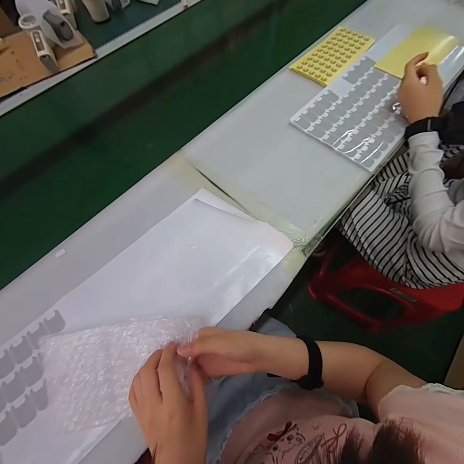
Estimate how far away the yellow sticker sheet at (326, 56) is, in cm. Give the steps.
Opposite edges: (289, 67), (374, 40)
Physical span ≈ 22.5 cm
Span in the image = √((374 - 289)² + (67 - 40)²) = 89 px
Focal length ≈ 220 px
Depth = focal length × physical span / span in the image = 220 × 22.5 / 89 = 55.6 cm
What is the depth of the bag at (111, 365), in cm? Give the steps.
Opposite edges: (39, 354), (202, 321)
Physical span ≈ 21.8 cm
Span in the image = √((202 - 39)² + (354 - 321)²) = 166 px
Depth = focal length × physical span / span in the image = 220 × 21.8 / 166 = 28.9 cm
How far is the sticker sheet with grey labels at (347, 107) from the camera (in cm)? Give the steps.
Opposite edges: (388, 74), (330, 148)
Physical span ≈ 20.4 cm
Span in the image = √((388 - 330)² + (148 - 74)²) = 94 px
Depth = focal length × physical span / span in the image = 220 × 20.4 / 94 = 47.7 cm
